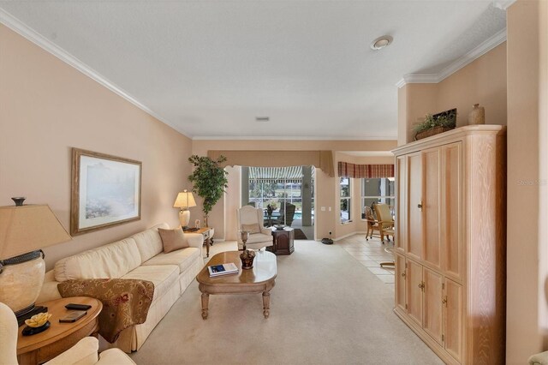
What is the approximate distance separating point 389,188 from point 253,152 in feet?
15.4

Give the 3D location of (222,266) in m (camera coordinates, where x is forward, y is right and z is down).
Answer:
(2.83, -0.66, 1.08)

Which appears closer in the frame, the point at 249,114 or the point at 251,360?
the point at 251,360

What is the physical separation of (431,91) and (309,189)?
5523mm

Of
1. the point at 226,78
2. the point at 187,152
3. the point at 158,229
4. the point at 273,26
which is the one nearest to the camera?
the point at 273,26

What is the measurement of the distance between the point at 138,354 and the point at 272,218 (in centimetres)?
533

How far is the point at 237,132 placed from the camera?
5285mm

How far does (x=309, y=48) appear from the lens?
2.07 metres

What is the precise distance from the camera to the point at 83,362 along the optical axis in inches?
41.8

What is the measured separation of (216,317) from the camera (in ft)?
8.41

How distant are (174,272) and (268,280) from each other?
48.9 inches

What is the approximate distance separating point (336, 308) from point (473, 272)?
156cm

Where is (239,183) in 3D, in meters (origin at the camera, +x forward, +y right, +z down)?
(6.16, -0.97, 0.04)

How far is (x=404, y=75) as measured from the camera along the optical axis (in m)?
2.60

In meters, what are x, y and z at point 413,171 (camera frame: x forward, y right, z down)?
(2.34, 1.49, -0.11)

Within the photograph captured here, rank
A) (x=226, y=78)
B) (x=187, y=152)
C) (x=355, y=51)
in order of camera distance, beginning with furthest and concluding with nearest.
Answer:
(x=187, y=152), (x=226, y=78), (x=355, y=51)

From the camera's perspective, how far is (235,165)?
5.86 meters

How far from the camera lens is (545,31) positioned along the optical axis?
1.41 metres

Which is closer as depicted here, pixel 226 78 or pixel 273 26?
pixel 273 26

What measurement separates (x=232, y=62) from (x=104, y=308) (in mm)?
2538

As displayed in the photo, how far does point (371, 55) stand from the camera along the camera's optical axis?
219cm

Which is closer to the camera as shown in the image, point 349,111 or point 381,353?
point 381,353

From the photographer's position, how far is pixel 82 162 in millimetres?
2465
